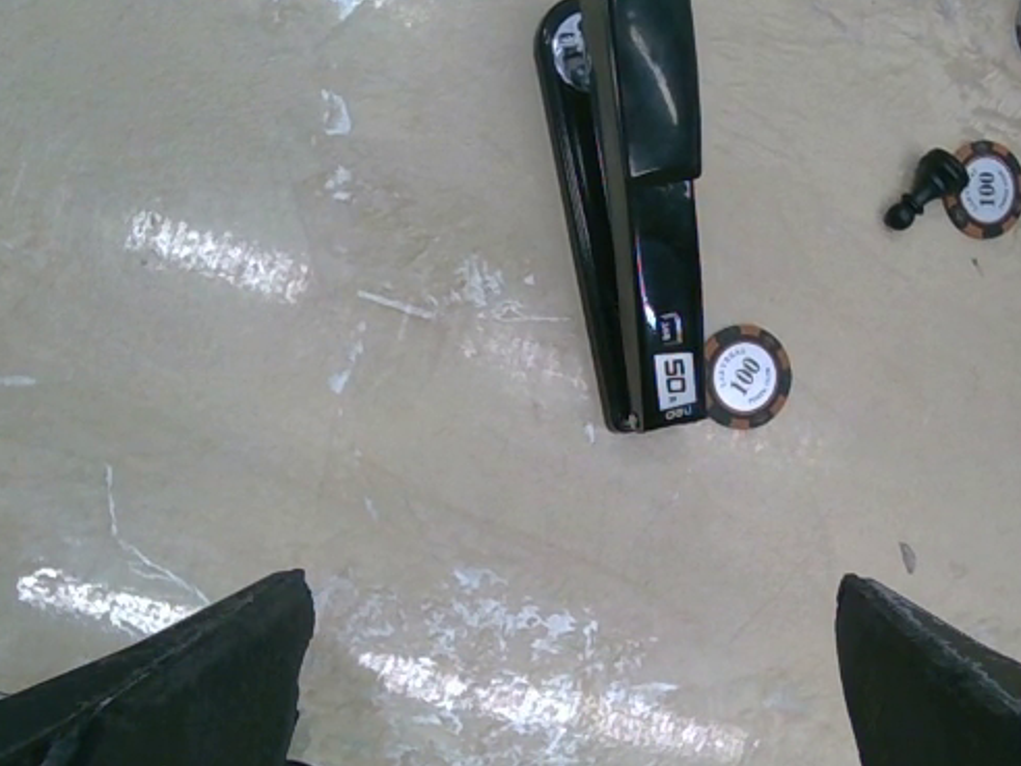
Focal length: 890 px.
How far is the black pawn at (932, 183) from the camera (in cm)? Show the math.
Real size ≈ 3.7 cm
Edges: (889, 227), (958, 158)
Size in the image = √((958 - 889)² + (227 - 158)²) = 98 px
Distance = focal length · real size / size in the image = 890 · 3.7 / 98 = 33.6 cm
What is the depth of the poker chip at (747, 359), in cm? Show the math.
Real size ≈ 3.9 cm
Edges: (745, 324), (752, 425)
Size in the image = √((752 - 745)² + (425 - 324)²) = 101 px
Distance = focal length · real size / size in the image = 890 · 3.9 / 101 = 34.4 cm
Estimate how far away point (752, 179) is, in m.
0.338
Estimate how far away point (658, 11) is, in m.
0.251
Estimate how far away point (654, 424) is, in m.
0.300
